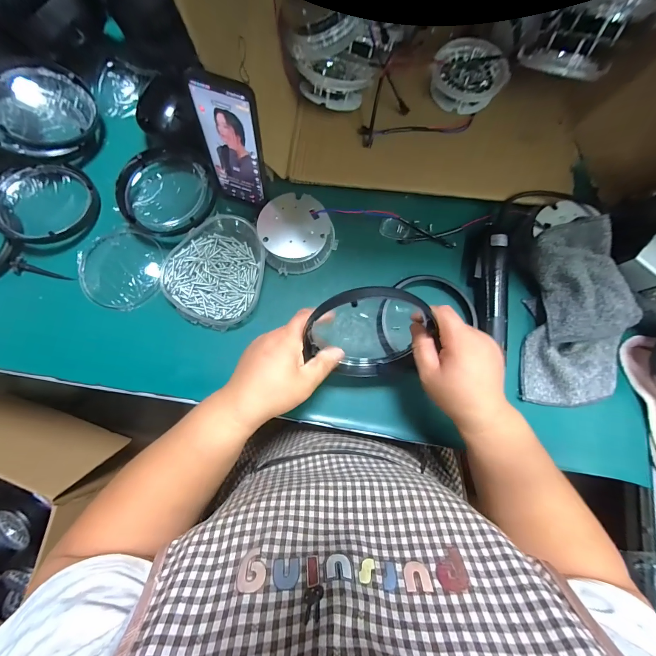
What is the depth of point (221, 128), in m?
0.373
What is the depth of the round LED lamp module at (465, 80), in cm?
46.8
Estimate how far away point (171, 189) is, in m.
0.421
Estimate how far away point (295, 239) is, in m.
0.409
